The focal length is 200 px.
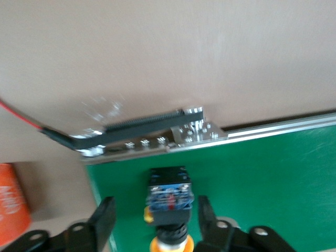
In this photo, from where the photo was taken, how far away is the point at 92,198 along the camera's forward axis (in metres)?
0.265

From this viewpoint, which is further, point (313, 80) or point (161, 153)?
point (313, 80)

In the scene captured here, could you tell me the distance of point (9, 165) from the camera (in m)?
0.236

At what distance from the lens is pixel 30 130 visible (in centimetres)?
23.3

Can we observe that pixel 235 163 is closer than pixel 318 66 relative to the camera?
Yes

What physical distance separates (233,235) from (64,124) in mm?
211

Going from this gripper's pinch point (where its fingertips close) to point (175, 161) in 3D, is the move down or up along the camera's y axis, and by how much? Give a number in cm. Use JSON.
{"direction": "up", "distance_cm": 3.2}

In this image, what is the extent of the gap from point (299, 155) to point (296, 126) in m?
0.028

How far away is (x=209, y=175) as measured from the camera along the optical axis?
190 mm

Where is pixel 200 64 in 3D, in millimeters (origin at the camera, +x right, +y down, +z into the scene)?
(35, -72, 229)

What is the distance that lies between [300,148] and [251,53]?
0.381ft

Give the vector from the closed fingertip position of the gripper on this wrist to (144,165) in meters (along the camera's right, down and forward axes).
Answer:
(-0.012, -0.029, 0.019)

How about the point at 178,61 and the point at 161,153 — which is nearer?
the point at 161,153

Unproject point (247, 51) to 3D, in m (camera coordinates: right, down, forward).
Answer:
(0.089, -0.087, 0.229)

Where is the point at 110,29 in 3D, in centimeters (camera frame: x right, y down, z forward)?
(-6.2, -10.3, 21.1)

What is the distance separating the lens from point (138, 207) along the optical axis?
196 mm

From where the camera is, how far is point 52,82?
0.220 metres

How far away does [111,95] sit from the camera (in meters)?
0.230

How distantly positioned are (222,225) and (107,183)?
114 millimetres

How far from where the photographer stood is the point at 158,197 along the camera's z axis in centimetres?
16.3

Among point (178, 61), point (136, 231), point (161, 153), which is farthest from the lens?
point (178, 61)

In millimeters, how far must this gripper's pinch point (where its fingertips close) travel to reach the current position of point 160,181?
19

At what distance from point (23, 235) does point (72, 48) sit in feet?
0.588

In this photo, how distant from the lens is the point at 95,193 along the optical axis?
0.627 feet

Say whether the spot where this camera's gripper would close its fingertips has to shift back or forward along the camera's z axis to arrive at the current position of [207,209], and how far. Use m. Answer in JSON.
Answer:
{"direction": "back", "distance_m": 0.032}

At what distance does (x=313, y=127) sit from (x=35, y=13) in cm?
29.0

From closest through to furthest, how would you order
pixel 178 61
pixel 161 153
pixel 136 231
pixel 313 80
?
pixel 161 153
pixel 136 231
pixel 178 61
pixel 313 80
